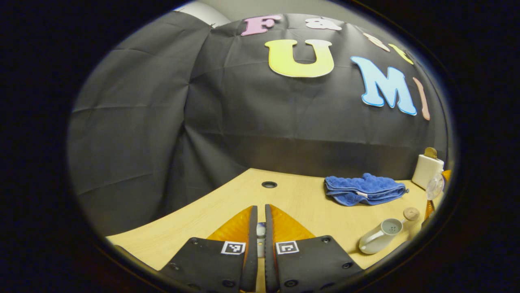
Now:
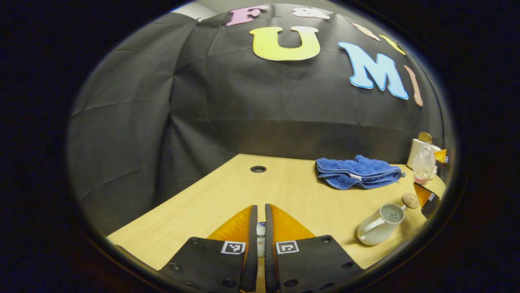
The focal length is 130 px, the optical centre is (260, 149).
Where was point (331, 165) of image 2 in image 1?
[340, 183]
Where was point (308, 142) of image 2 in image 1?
[319, 159]
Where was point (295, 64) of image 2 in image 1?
[310, 80]
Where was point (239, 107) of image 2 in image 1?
[253, 122]
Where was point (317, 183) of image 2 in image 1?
[326, 200]
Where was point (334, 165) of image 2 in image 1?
[342, 184]
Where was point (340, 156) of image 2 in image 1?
[348, 174]
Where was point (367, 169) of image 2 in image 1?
[373, 187]
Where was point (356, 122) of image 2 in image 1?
[366, 140]
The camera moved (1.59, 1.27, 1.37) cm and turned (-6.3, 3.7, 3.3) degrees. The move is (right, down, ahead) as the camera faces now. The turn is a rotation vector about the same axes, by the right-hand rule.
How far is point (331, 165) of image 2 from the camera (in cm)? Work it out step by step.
Same point in image 1: (340, 183)
Lens distortion: too large to triangulate
Depth by eye ≈ 35.8 cm
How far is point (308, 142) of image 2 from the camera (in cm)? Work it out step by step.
Same point in image 1: (319, 159)
Lens distortion: small
Corrected for the turn = (319, 159) rotated by (6.3, -3.7, -3.3) degrees = (309, 142)
Parallax in x = 309 - 308 = 1 px, too small to triangulate
Depth by eye ≈ 51.4 cm
